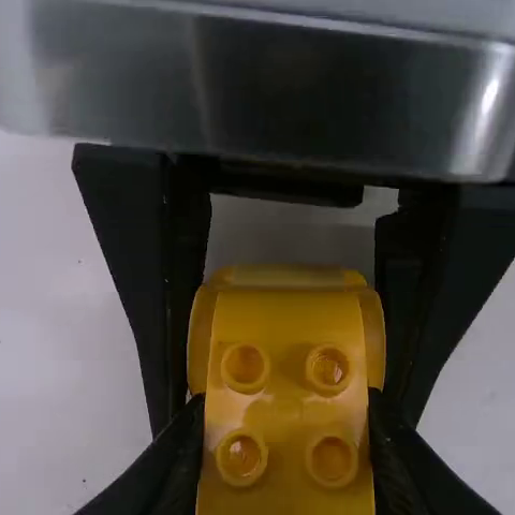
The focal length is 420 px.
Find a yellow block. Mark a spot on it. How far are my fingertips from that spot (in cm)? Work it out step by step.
Where the fingertips would meet: at (287, 413), depth ≈ 9.5 cm
Yellow block: at (287, 351), depth ≈ 8.5 cm
Forward = object depth - fingertip depth = 8.5 - 9.5 = -1.0 cm
Right of the fingertips ≈ 0.0 cm
Down from the fingertips ≈ -1.6 cm
Total distance = √(forward² + right² + down²) = √((-1.0)² + 0.0² + (-1.6)²) = 1.9 cm
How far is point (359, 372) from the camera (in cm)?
8.4
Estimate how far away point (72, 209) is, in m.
0.16
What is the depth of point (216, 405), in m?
0.08
